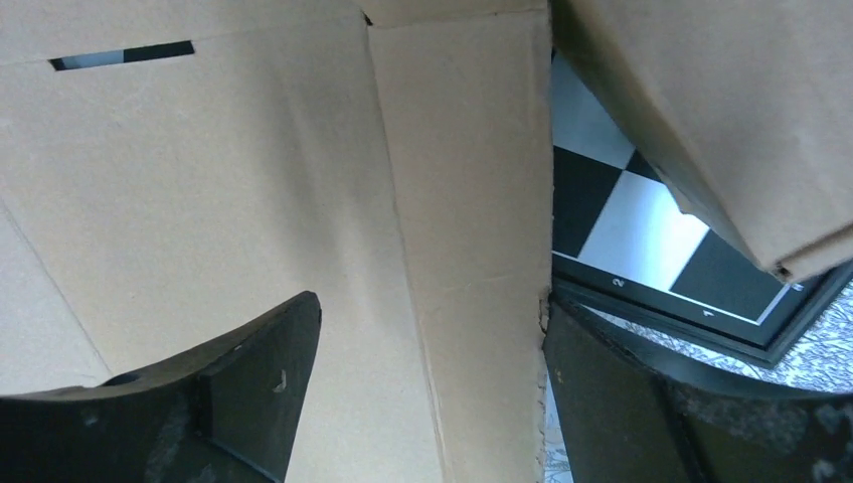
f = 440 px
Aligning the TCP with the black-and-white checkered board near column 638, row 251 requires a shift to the right.
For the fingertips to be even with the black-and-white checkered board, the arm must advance 0.016m.
